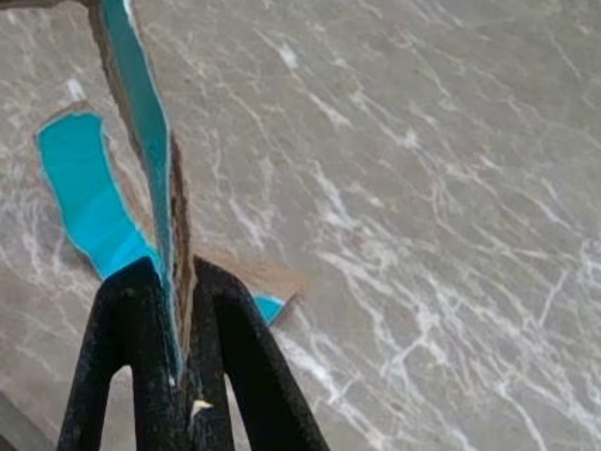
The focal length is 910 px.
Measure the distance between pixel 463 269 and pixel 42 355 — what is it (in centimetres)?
17.4

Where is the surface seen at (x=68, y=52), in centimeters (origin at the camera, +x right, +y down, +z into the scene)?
(-10.8, -8.0, 42.0)

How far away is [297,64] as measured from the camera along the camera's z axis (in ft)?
1.47

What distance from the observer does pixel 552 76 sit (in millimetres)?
483

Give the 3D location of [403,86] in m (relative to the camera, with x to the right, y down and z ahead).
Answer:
(0.044, -0.064, 0.454)

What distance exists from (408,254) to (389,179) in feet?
0.13

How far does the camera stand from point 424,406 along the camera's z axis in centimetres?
34.3

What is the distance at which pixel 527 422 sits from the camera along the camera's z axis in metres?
0.35

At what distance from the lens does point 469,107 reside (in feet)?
1.49

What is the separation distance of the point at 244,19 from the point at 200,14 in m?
0.02

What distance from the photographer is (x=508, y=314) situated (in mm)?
380

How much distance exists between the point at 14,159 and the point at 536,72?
0.844 feet

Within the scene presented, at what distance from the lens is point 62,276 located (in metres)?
0.34

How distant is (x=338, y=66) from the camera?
453mm
